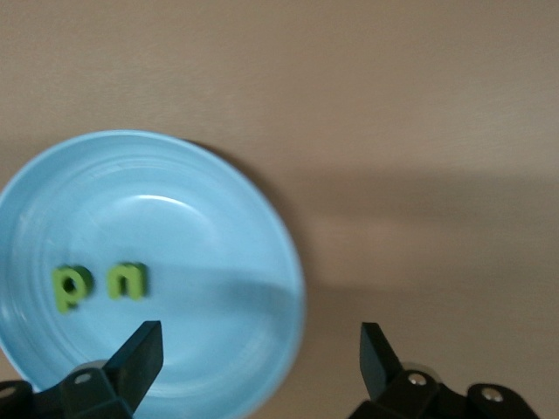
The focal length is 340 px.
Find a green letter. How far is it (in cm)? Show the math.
Position in the image: (72, 281)
Edge pixels: (54, 289), (90, 289)
Apparent size = 90 − 54 = 36 px
True size ≈ 2.4 cm
Distance = focal length × true size ÷ apparent size = 340 × 2.4 ÷ 36 = 22.7 cm
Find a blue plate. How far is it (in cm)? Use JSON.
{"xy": [109, 198], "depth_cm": 21.6}
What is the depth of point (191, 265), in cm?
22.1
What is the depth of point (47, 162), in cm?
19.5
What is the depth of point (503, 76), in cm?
19.5
